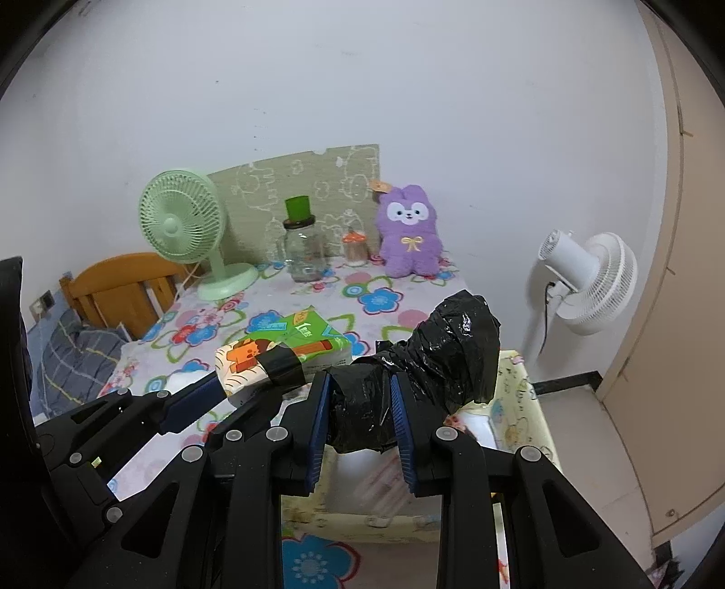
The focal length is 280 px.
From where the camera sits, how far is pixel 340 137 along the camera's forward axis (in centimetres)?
56.6

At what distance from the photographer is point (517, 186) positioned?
1.954 feet

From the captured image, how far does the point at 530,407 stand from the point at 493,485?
167 mm

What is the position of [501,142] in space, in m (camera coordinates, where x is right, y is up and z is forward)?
(0.350, 0.417, 0.537)

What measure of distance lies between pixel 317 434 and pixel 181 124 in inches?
33.18

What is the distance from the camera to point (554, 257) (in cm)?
53.2

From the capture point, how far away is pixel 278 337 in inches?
5.94

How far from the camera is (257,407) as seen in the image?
120 mm

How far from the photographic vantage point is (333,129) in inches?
21.84

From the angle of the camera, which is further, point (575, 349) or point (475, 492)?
point (575, 349)

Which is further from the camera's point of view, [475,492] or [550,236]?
[550,236]

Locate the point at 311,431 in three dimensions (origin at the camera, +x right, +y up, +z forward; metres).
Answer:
(-0.015, -0.037, 0.080)

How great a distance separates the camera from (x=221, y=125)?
533 mm

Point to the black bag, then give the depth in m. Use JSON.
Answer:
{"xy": [435, 363], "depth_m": 0.120}

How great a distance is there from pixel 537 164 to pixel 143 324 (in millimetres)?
1424

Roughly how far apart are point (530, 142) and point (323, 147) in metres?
0.529

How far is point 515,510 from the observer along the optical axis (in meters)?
0.052

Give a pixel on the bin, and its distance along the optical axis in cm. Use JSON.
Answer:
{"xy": [521, 408], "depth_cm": 20.3}

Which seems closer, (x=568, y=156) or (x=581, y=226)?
(x=568, y=156)
